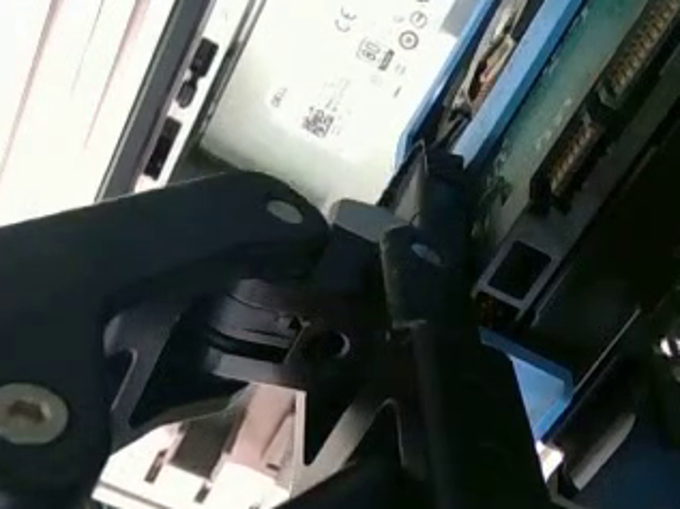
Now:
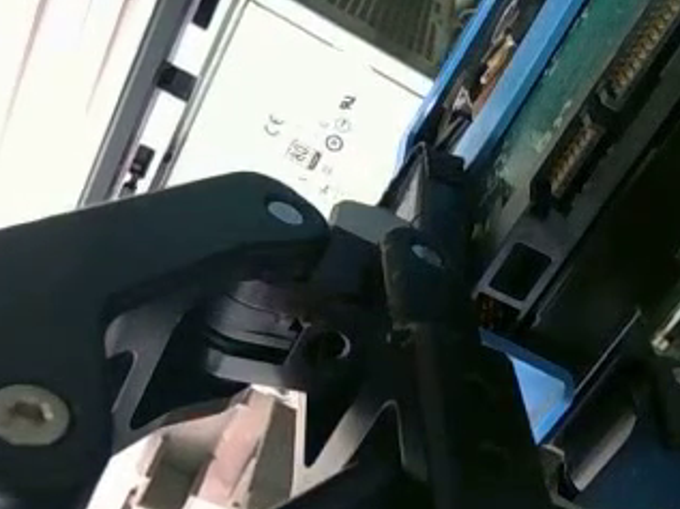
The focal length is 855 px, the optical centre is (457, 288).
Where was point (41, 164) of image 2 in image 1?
[75, 100]
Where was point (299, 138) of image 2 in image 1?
[370, 35]
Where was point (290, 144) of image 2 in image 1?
[361, 42]
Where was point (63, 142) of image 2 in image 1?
[98, 77]
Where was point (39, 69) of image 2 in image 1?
out of view
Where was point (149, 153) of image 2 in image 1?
[211, 47]
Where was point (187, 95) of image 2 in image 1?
out of view
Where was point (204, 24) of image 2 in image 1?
out of view
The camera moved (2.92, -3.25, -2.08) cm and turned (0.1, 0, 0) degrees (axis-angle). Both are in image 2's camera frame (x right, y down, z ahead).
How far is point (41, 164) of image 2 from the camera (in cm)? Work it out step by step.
Match in image 1: (75, 100)
Lens distortion: small
Corrected for the turn = (75, 100) rotated by (-0.1, 0, 0) degrees = (75, 102)
Shift in y = 102 - 164 = -62 px
Pixels from centre = 102 - 288 = -186 px
Depth = (focal length · move down - pixels from centre · move ahead) / shift = (855 · (-3.25) - (-186) · (-2.08)) / (-62) = (-2778.75 - 386.88) / (-62) = -3165.63 / (-62) = 51.1 cm
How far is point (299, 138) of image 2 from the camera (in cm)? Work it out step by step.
Match in image 1: (370, 35)
Lens distortion: small
Corrected for the turn = (370, 35) rotated by (-0.1, 0, 0) degrees = (370, 37)
Shift in y = 37 - 138 = -101 px
Pixels from centre = 37 - 288 = -251 px
Depth = (focal length · move down - pixels from centre · move ahead) / shift = (855 · (-3.25) - (-251) · (-2.08)) / (-101) = (-2778.75 - 522.08) / (-101) = -3300.83 / (-101) = 32.7 cm
